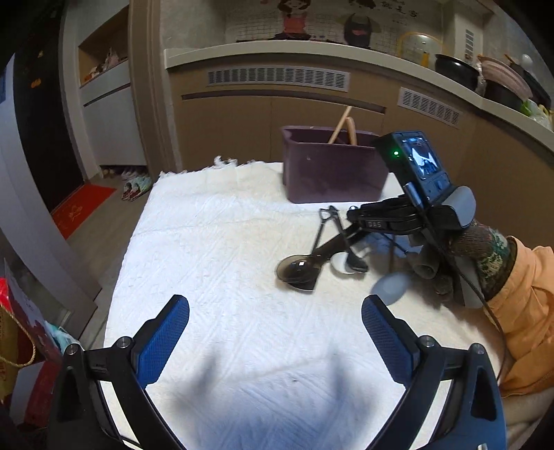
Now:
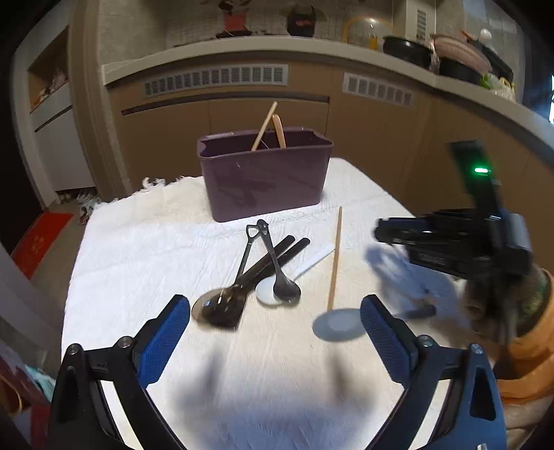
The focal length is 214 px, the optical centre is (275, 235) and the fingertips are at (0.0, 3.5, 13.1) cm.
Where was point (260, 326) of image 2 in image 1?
[332, 292]
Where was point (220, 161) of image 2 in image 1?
[305, 148]
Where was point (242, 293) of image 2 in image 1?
[318, 263]
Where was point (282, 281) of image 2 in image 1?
[353, 257]
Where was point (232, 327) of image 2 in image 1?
[309, 290]
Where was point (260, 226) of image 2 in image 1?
[331, 211]
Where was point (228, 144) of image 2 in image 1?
[308, 135]
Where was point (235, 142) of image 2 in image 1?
[314, 135]
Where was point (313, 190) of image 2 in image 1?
[375, 189]
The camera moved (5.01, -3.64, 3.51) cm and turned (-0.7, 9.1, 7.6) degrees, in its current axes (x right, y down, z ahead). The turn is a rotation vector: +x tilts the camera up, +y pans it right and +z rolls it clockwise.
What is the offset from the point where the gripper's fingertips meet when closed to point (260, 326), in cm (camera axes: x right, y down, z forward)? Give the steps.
Match in image 1: (332, 292)
Lens distortion: too large to triangulate
Depth ≈ 19.8 cm
Right of the camera ≈ -1.5 cm
Down from the camera ≈ 9.0 cm
Offset = (right, down, depth) − fingertips = (-1.5, 9.0, 19.8) − (0.0, 3.5, 13.1) = (-1.5, 5.5, 6.7) cm
Between the fingers? no
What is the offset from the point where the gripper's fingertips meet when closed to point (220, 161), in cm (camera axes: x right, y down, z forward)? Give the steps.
Match in image 1: (305, 148)
Lens distortion: too large to triangulate
Depth ≈ 23.9 cm
Right of the camera ≈ -6.6 cm
Down from the camera ≈ -8.9 cm
Offset = (right, down, depth) − fingertips = (-6.6, -8.9, 23.9) − (0.0, 3.5, 13.1) = (-6.6, -12.4, 10.8) cm
Between the fingers? no
